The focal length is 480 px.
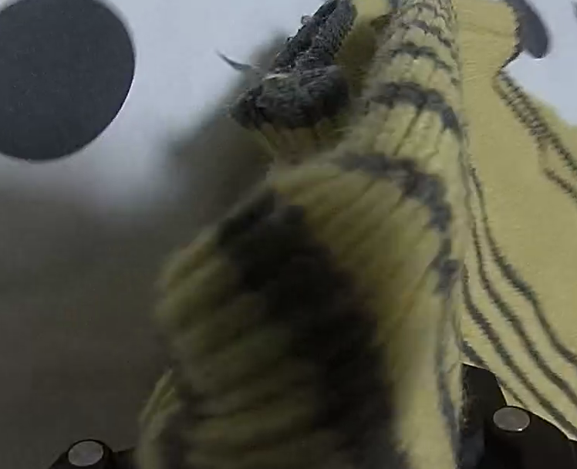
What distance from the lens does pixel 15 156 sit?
126 mm

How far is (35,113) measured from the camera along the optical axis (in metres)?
0.132

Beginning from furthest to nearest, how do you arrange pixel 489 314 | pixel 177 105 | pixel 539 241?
1. pixel 539 241
2. pixel 489 314
3. pixel 177 105

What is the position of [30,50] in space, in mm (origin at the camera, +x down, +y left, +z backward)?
(-58, 88, -133)

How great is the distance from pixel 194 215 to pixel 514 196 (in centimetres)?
16.2

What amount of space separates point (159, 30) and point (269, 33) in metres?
0.048

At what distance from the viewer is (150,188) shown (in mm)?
147

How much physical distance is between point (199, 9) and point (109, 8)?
0.036m

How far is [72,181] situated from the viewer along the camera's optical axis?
0.135 metres

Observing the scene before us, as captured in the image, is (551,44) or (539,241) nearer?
(539,241)

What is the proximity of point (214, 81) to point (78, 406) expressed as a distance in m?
0.118

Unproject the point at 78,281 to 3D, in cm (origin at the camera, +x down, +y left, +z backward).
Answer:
(1.4, 6.1, -12.9)

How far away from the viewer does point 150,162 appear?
0.488 ft

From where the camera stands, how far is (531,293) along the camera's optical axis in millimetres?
211

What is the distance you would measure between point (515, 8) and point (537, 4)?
0.054m

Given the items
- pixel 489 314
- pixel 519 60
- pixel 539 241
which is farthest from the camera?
pixel 519 60

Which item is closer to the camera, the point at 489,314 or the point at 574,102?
the point at 489,314

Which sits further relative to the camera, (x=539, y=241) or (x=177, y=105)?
(x=539, y=241)

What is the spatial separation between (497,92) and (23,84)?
0.230 meters

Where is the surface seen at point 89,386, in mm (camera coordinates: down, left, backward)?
(43, 58, -124)

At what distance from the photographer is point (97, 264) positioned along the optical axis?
133 mm

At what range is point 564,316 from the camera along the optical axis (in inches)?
8.63

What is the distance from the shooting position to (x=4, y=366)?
0.369ft
